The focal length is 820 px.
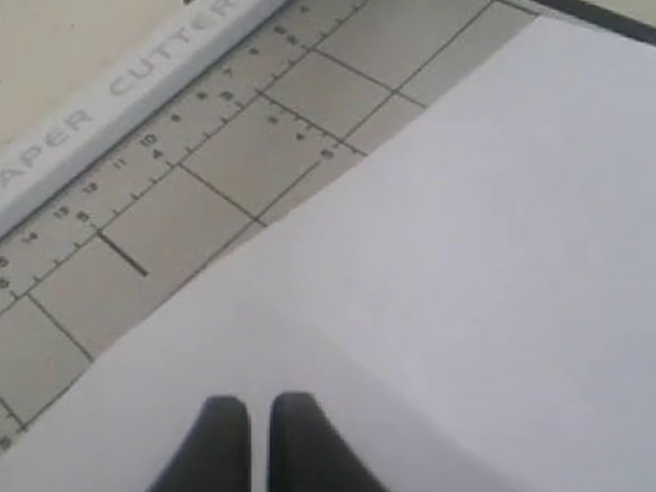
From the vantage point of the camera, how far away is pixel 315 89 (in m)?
0.22

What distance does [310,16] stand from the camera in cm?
23.9

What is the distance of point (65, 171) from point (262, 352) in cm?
8.1

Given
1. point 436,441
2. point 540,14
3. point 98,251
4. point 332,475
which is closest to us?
point 332,475

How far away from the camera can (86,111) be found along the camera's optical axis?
8.63 inches

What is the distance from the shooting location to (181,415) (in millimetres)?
166

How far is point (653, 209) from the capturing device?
0.595 feet

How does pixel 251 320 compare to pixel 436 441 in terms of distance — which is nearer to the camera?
pixel 436 441

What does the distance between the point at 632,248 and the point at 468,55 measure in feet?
0.23

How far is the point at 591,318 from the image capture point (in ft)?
0.55

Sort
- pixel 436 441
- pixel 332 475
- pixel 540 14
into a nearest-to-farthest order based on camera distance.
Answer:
pixel 332 475 → pixel 436 441 → pixel 540 14

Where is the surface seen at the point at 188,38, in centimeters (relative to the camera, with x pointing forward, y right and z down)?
(23.0, -3.9, -5.8)

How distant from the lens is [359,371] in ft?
0.54

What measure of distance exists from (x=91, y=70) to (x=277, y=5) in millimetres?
95

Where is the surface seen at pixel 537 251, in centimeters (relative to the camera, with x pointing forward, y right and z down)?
(17.8, 4.3, 0.1)

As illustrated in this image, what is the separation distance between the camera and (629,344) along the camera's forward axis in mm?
162

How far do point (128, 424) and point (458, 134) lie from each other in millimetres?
103

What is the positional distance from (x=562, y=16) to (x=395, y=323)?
0.336 feet

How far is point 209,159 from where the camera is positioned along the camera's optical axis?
0.21 m

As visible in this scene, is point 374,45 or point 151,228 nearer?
point 151,228

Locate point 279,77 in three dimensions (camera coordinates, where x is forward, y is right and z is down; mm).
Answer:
(226, -13, -46)

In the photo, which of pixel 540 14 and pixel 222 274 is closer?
pixel 222 274

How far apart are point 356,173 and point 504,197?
0.04 meters
